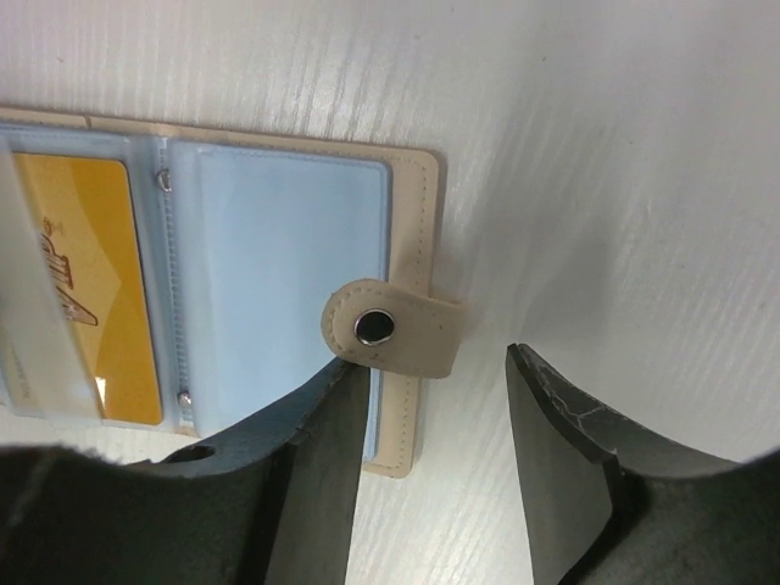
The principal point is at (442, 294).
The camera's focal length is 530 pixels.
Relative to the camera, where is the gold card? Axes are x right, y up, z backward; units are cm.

-10.9, 3.2, -15.6

